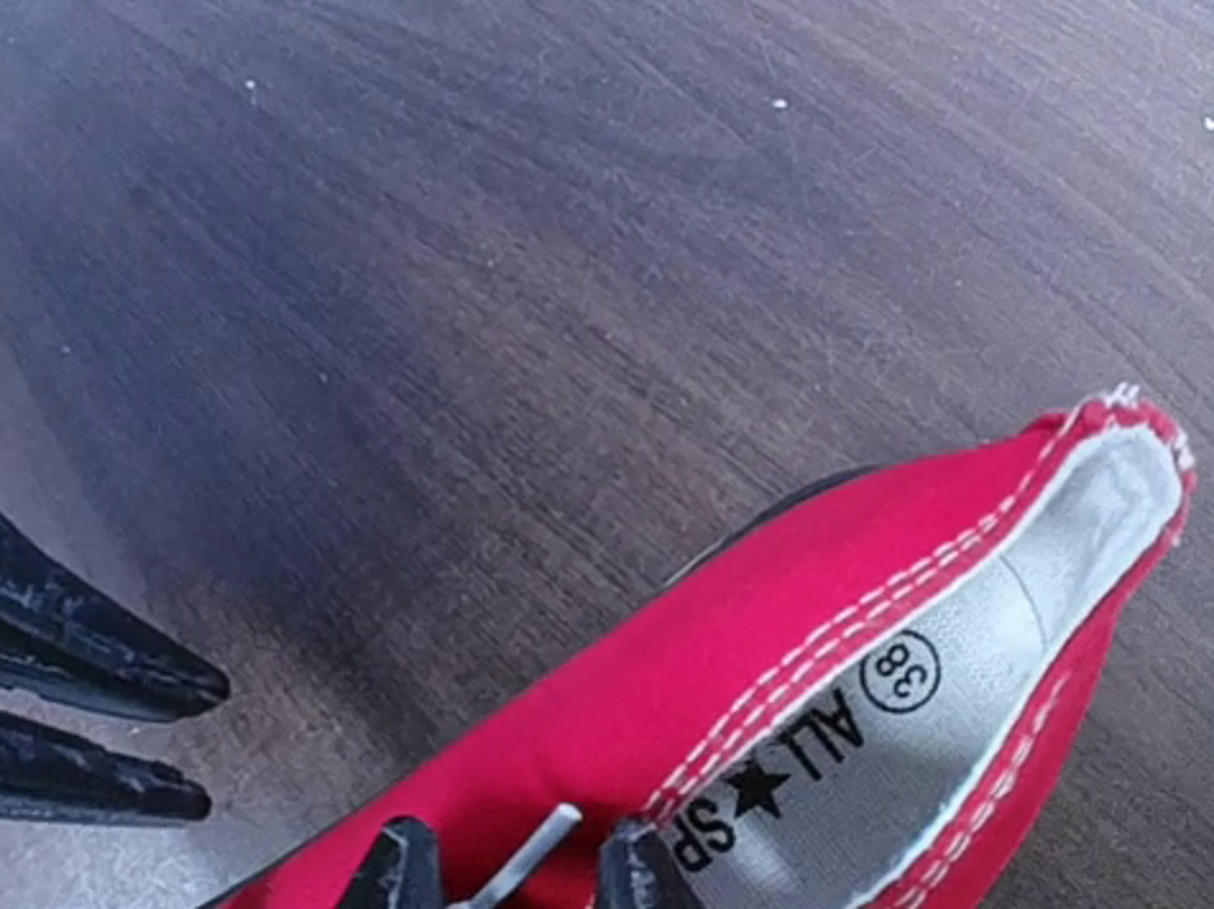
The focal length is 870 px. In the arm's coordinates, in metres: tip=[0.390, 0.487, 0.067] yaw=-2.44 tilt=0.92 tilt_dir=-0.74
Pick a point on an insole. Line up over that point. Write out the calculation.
Insole: pixel (837, 800)
Going straight down, the gripper lands at: (515, 851)
Offset right in the image ~ 0.044 m
Offset up in the image ~ 0.004 m
Image right, in the arm's axes = (cos(yaw), sin(yaw)) = (cos(-2.44), sin(-2.44)) = (-0.764, -0.645)
Image up, in the arm's axes = (-sin(yaw), cos(yaw)) = (0.645, -0.764)
Move = offset right * image right + offset up * image up = 0.044 * (-0.764, -0.645) + 0.004 * (0.645, -0.764) = (-0.031, -0.031) m
New position = tip + move = (0.390, 0.487) + (-0.031, -0.031) = (0.359, 0.456) m
Length of the move = sqrt((-0.031)**2 + (-0.031)**2) = 0.044 m
Lined up before moving (within 0.02 m)? 0.044 >= 0.02, so no
